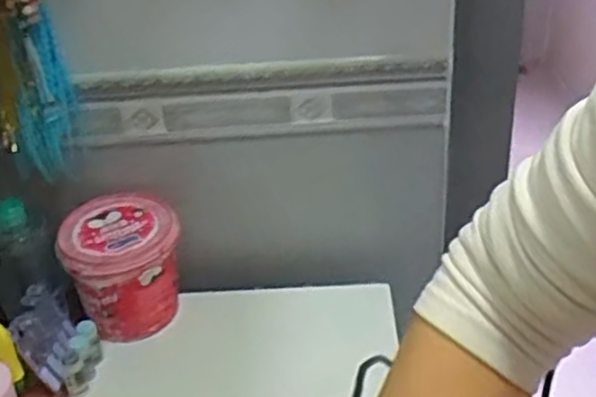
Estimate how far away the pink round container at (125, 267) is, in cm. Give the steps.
Edges: (118, 193), (118, 342)
True size ≈ 17.7 cm
Size in pixels = 342 - 193 = 149 px
Focal length ≈ 710 px
Depth = focal length · true size / size in pixels = 710 · 17.7 / 149 = 84.3 cm
